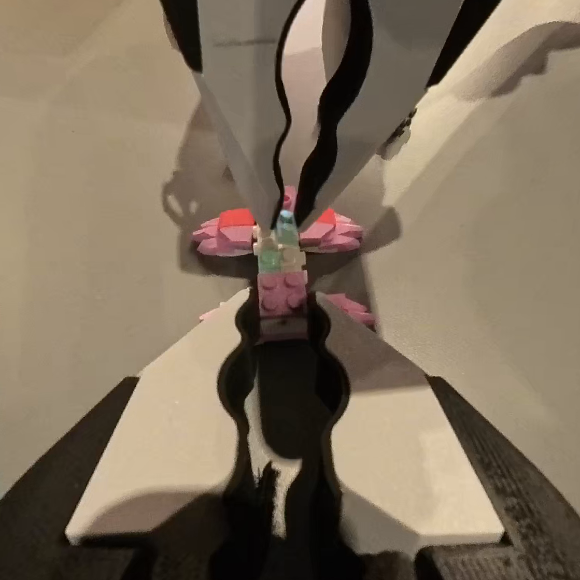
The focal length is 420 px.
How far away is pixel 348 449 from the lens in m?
0.075

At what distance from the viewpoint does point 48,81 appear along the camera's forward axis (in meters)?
0.238

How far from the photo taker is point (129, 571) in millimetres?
54

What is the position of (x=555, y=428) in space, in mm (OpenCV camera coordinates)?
(95, 51, 144)

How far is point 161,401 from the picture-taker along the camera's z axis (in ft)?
0.280

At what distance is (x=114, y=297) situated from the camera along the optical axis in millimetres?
174

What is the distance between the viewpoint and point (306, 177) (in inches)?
5.75

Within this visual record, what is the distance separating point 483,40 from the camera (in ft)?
0.807

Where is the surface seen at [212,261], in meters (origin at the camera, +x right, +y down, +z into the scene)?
(-0.033, -0.010, 0.181)

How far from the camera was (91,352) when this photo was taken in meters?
0.162

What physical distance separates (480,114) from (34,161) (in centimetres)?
21.9

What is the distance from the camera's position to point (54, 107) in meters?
0.228

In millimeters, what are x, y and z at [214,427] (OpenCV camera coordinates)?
(-15, 28, 79)
